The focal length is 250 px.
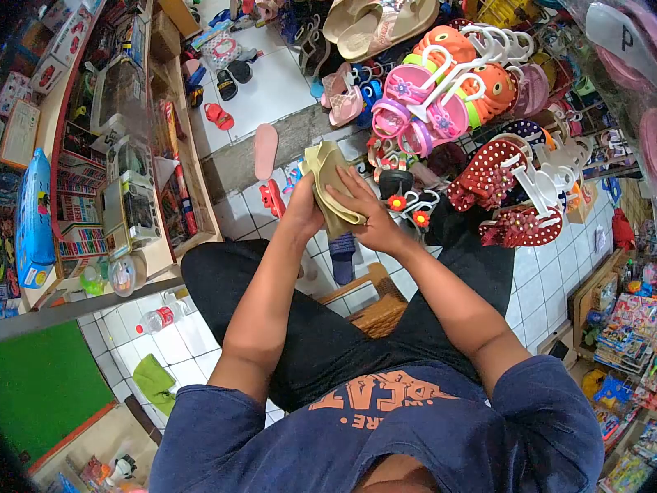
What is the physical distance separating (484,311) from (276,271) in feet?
1.129

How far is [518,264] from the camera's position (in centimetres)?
98.8

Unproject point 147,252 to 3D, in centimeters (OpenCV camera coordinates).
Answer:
(-41.4, 1.6, 46.9)

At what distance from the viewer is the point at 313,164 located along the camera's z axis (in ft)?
1.331

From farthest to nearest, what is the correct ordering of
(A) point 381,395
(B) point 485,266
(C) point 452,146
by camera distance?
(C) point 452,146
(B) point 485,266
(A) point 381,395

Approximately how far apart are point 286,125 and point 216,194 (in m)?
0.416

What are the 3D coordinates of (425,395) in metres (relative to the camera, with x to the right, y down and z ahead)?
(0.124, 0.196, 0.269)

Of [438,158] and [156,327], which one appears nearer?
[438,158]

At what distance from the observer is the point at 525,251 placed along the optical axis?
0.986 metres

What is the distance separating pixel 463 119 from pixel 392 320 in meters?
0.439

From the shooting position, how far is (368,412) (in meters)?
0.254

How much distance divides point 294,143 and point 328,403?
3.110 ft

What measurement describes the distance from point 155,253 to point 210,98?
2.861 feet

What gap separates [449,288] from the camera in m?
0.375

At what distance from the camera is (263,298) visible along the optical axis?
0.384 m

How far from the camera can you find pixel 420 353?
0.401 meters

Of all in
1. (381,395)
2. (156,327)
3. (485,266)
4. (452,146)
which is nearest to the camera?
(381,395)

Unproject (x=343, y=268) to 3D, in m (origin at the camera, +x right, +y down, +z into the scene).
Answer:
(0.061, 0.086, 0.995)

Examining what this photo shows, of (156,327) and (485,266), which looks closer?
(485,266)

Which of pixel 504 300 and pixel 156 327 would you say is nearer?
pixel 504 300

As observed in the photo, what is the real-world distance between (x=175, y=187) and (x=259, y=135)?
417 mm

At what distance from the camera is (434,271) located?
1.292 feet

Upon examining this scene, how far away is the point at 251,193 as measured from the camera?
0.975 meters
